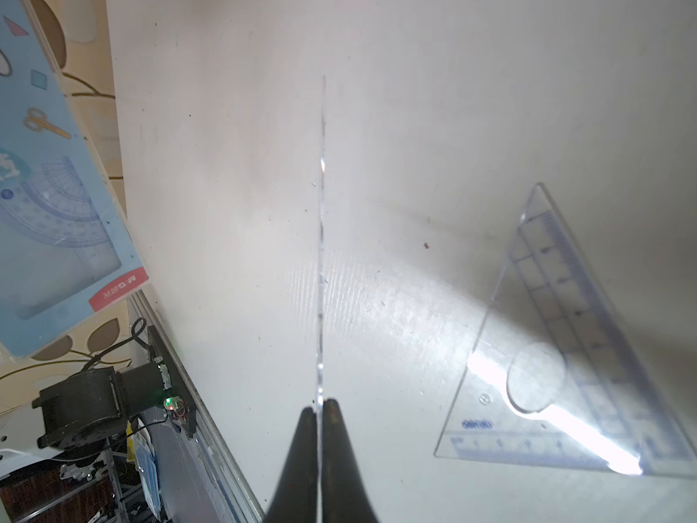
What do the fingertips have to move, sideways, up/down and forward/back, to reach the ruler at pixel (557, 402) (cm)? A rough figure will do. Don't use digits.
Right by eight centimetres; up by zero centimetres; forward by one centimetre.
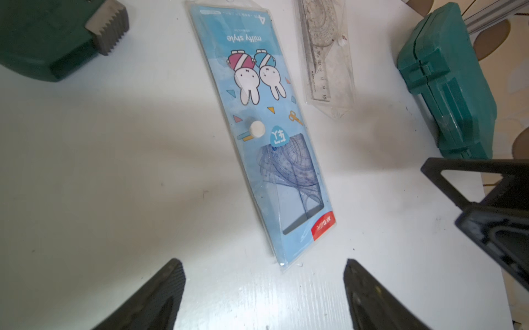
What do the fingertips have to move, sideways, up/down and forward/back, to reach the ruler set pouch at pixel (235, 32) (cm)? A rough figure will do. Don't use digits.
Left by three centimetres; up by eleven centimetres; forward by fourteen centimetres.
